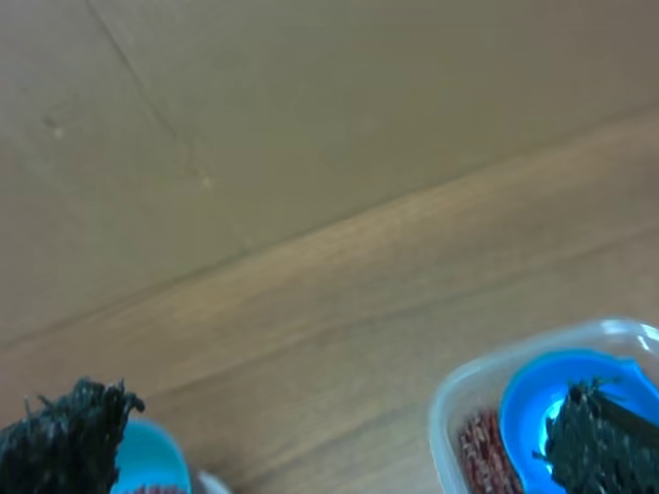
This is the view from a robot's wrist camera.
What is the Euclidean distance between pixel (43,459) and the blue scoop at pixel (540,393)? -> about 10.8 inches
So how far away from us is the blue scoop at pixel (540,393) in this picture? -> about 10.7 inches
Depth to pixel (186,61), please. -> about 16.4 inches
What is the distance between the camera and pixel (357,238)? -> about 20.5 inches
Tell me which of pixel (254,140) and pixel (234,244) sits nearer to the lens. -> pixel (254,140)
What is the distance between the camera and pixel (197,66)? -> about 16.6 inches
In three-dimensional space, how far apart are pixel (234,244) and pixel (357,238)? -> about 6.2 inches
